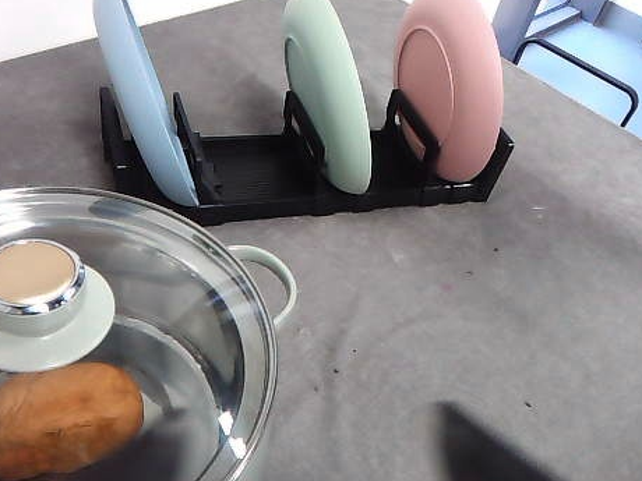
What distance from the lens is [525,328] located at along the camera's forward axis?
23.55 inches

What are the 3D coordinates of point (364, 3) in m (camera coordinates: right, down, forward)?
(0.073, -0.392, 1.071)

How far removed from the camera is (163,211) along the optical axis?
40.9 centimetres

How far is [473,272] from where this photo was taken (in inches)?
25.28

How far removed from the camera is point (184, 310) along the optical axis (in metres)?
0.43

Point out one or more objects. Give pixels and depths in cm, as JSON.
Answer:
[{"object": "blue plate", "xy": [136, 75], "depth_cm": 48.1}, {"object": "orange-brown potato", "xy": [55, 417], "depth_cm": 34.2}, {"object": "green plate", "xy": [328, 82], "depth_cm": 53.2}, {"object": "pink plate", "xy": [450, 69], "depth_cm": 59.8}]

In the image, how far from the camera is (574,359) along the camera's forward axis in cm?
58.1

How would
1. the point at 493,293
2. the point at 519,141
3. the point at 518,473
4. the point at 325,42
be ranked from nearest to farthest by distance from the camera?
the point at 518,473 → the point at 325,42 → the point at 493,293 → the point at 519,141

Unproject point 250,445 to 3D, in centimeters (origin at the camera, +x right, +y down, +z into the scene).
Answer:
(-3.6, 10.4, 31.6)

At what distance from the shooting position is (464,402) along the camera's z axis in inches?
20.49

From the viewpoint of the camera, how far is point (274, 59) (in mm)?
879

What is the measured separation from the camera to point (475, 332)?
22.86 inches

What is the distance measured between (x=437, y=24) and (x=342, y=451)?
39.5 centimetres

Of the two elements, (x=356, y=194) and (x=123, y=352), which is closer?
(x=123, y=352)

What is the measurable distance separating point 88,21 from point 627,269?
70.6 centimetres

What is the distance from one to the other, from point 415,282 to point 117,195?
12.22 inches

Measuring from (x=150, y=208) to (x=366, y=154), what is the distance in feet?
0.77

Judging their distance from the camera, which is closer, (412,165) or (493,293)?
(493,293)
